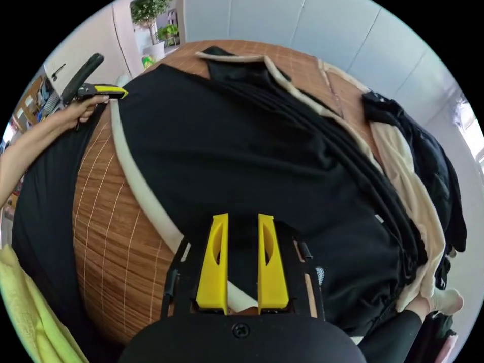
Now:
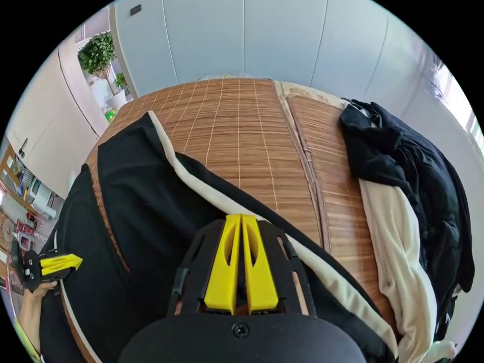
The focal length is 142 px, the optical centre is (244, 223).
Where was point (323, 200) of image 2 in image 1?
[346, 116]
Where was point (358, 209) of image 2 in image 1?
[369, 133]
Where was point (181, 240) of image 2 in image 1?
[260, 95]
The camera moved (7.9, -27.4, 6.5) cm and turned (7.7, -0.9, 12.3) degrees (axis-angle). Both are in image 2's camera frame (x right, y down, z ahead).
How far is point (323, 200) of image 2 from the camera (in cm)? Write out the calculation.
In image 1: (346, 116)
Lens distortion: too large to triangulate
Depth by eye ≈ 24.2 cm
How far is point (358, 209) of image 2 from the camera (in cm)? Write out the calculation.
In image 1: (369, 133)
Lens distortion: too large to triangulate
Depth by eye ≈ 23.9 cm
